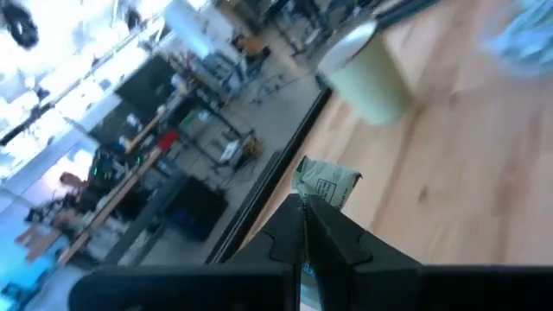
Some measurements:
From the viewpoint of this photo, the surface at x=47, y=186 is 10.3 ft away.
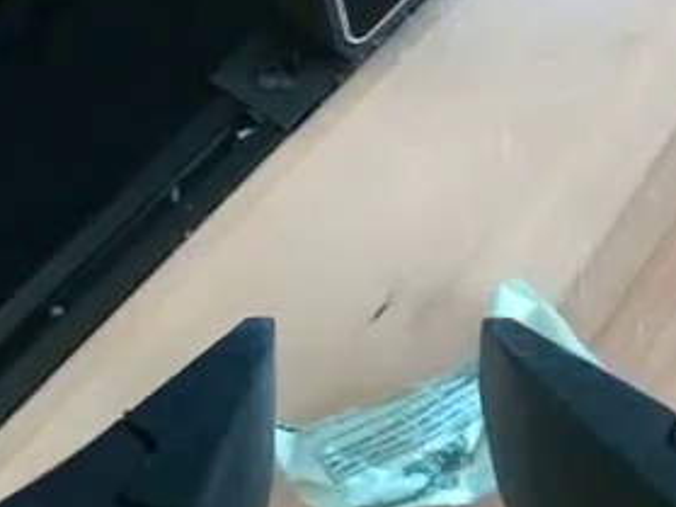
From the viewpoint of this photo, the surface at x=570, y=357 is 0.3 ft away.
